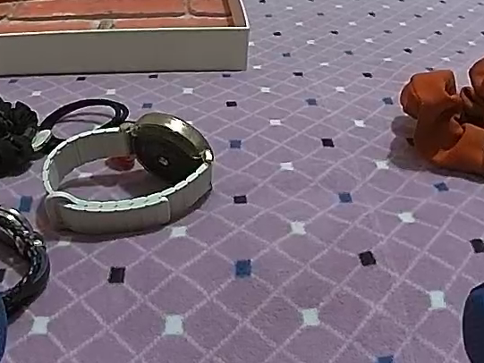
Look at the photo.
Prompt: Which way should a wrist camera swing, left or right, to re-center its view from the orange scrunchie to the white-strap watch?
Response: left

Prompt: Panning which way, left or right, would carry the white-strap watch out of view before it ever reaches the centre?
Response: right

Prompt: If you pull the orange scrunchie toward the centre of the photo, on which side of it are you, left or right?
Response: left

